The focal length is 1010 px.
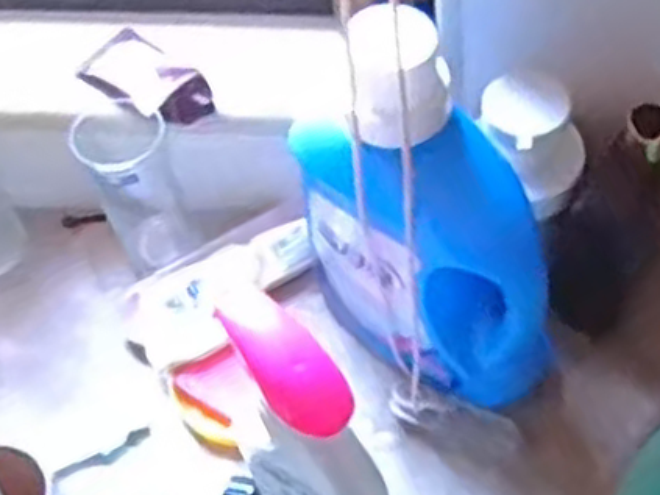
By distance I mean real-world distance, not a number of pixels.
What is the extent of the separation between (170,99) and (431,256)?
0.771 ft

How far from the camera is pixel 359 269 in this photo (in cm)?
65.0

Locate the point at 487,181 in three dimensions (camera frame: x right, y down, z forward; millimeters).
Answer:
(91, -38, 575)

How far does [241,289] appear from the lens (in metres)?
0.732

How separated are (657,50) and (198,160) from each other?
0.346 meters

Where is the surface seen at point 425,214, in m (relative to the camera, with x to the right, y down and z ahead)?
(0.055, -0.019, 0.573)

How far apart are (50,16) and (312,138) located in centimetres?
29.1

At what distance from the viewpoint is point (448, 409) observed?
0.677 meters

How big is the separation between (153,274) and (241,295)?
8.5cm

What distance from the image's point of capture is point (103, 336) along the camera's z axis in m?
0.778

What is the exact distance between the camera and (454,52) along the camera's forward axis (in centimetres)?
64.2

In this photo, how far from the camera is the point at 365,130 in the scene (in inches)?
20.96

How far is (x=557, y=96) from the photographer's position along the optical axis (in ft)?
2.030

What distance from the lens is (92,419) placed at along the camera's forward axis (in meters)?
0.732

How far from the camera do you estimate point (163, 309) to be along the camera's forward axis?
2.444 ft

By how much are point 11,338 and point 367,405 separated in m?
0.265

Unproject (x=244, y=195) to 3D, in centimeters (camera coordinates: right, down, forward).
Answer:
(-5.9, -3.6, 74.1)
